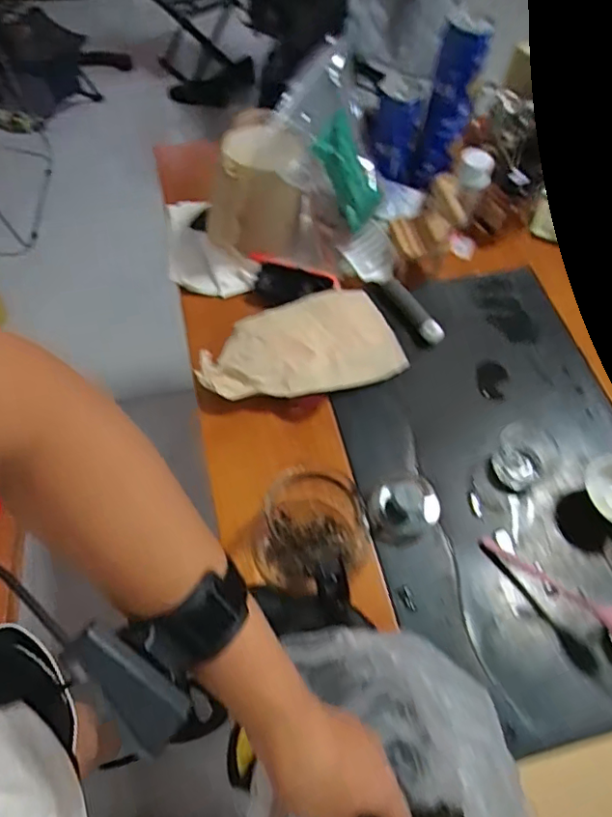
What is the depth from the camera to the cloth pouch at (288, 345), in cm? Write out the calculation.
Opposite edges: (194, 372), (391, 327)
Actual size across the line of sight: about 26.1 cm
Size in the image = sqrt((391 - 194)^2 + (372 - 327)^2) = 202 px
Focal length: about 550 px
Distance from the camera = focal length * actual size / size in the image = 550 * 26.1 / 202 = 71.1 cm
